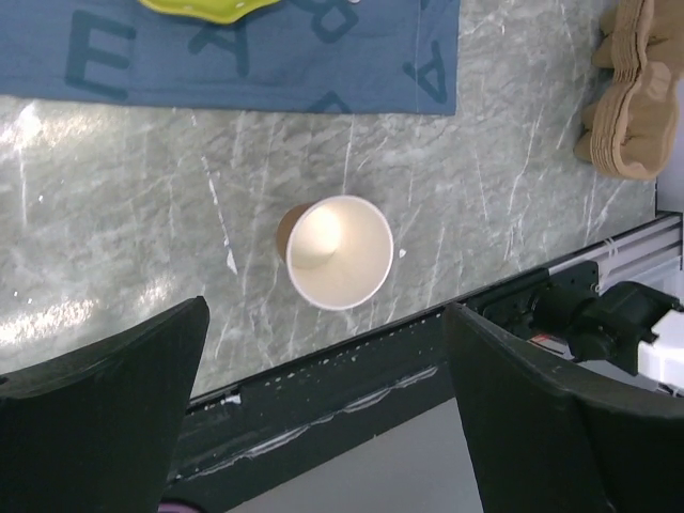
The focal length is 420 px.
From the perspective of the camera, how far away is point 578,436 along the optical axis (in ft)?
0.21

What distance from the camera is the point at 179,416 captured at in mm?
124

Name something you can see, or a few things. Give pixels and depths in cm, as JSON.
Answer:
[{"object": "lidless paper cup", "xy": [340, 251], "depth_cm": 40.7}]

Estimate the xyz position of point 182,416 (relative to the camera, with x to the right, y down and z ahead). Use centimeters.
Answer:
(-4.9, 4.8, 12.8)

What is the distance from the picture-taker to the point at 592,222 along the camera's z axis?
21.93 inches

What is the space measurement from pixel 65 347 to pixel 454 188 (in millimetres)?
401

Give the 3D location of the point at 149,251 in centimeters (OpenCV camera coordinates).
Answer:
(-16.1, -0.6, 35.1)

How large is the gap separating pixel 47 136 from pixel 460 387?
0.34 metres

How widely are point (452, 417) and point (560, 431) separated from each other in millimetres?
490

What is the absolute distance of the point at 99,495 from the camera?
8.5 cm

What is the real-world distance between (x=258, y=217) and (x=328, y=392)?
20.0cm

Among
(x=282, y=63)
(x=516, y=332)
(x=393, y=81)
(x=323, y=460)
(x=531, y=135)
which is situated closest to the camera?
(x=282, y=63)

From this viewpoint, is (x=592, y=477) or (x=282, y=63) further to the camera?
(x=282, y=63)

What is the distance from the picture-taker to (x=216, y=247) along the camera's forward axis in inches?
14.65

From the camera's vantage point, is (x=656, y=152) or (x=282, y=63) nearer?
(x=282, y=63)

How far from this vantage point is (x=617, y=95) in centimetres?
45.3

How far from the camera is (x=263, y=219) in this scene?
1.260ft

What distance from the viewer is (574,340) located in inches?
17.87
